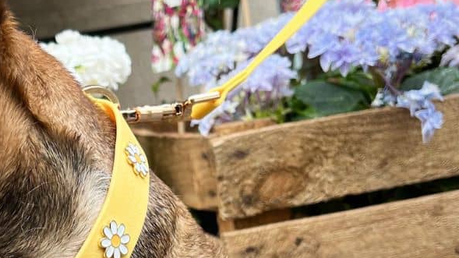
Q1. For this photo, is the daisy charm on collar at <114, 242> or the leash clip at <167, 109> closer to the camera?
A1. the daisy charm on collar

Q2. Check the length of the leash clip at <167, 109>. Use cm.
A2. 6.1cm

